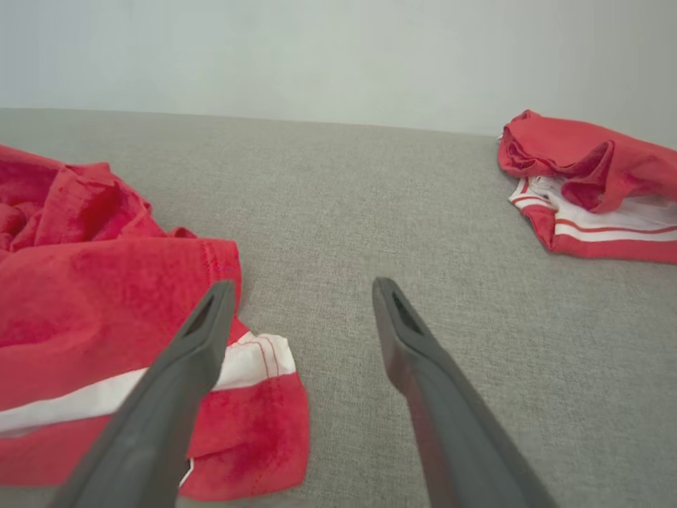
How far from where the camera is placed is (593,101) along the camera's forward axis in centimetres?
54.3

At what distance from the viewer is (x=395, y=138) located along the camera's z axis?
15.29 inches

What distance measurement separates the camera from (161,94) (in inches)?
24.30

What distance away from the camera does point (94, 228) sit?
0.184 metres

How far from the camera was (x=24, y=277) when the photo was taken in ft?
0.425

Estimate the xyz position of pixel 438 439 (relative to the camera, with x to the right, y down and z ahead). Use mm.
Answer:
(19, 35, 63)

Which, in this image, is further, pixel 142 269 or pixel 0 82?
pixel 0 82

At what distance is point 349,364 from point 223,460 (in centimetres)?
7.4

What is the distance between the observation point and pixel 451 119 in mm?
585

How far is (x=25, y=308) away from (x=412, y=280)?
0.195 m

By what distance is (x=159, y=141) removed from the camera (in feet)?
1.153

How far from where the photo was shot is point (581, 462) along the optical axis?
14.7cm

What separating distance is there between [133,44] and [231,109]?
0.189 metres

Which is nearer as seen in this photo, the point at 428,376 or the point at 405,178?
the point at 428,376

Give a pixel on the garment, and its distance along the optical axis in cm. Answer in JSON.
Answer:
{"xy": [25, 295], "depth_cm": 12.9}

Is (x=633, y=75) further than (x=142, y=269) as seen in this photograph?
Yes

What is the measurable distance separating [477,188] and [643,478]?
22.2 cm

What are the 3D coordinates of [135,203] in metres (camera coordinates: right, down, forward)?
(-0.115, -0.029, 0.188)
